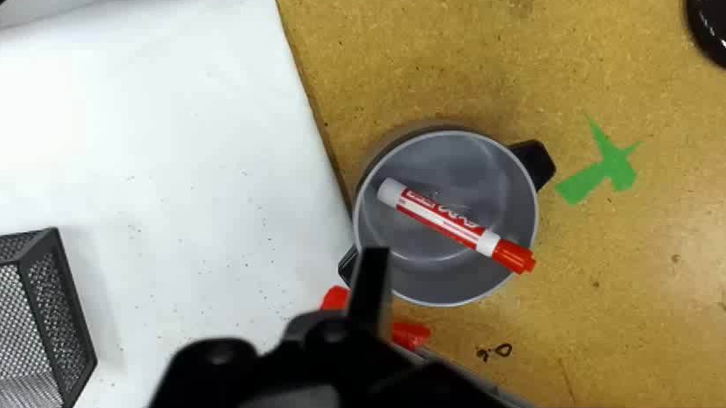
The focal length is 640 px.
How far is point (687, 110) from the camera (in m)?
0.498
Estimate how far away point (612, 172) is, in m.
0.503
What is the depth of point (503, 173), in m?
0.472
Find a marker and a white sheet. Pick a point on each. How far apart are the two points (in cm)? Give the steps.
Marker: at (398, 197), depth ≈ 45.2 cm
White sheet: at (105, 121), depth ≈ 42.2 cm
Difference in the image plane ≈ 19.6 cm
Depth difference = 45.2 - 42.2 = 3.0 cm
Distance = √(difference in the image plane² + depth difference²) = √(19.6² + 3.0²) = 19.8 cm
